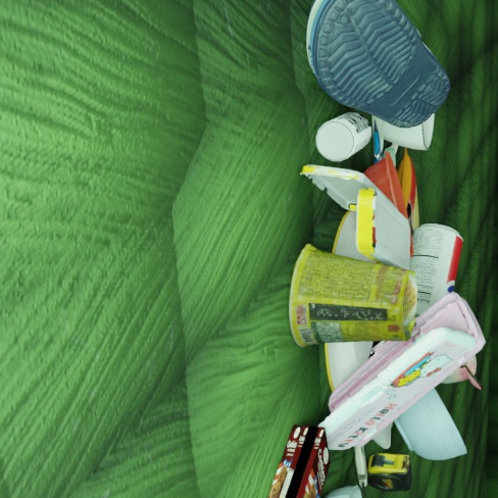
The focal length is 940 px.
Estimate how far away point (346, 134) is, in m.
0.954
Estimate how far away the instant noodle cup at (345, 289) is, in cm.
90.2
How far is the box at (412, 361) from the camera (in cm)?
96.3
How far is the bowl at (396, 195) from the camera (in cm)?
112.6
